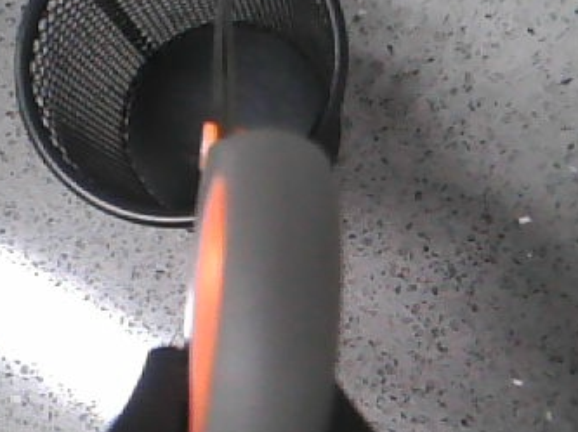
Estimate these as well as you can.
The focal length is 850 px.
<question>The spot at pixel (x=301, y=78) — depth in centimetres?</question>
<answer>31.3 centimeters</answer>
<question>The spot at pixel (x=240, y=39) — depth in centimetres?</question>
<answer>31.6 centimeters</answer>
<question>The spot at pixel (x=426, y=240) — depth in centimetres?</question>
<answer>30.8 centimeters</answer>
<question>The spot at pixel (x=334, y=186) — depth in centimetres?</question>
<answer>7.6 centimeters</answer>
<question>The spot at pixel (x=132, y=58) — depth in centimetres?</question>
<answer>30.3 centimeters</answer>
